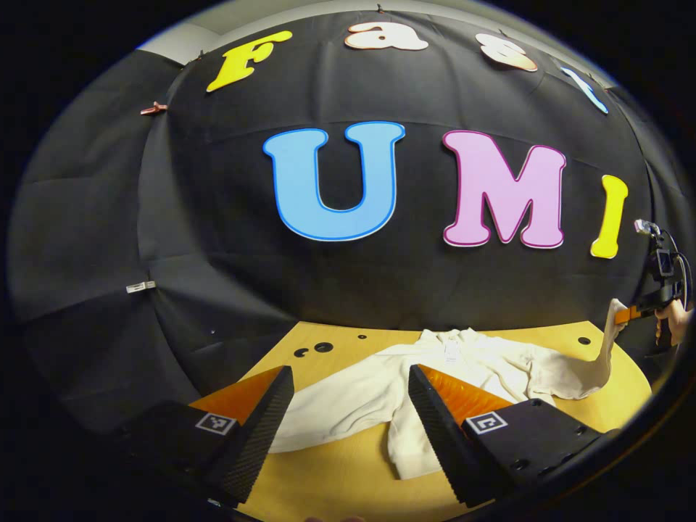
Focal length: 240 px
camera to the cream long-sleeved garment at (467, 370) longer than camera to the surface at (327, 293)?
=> No
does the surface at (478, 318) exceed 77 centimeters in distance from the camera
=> No
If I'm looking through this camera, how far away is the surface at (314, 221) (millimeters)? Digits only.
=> 486
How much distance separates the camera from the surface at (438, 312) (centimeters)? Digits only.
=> 57.2
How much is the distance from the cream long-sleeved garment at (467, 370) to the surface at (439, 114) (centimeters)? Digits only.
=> 63.6
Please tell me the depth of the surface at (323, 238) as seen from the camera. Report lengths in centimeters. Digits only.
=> 49.4
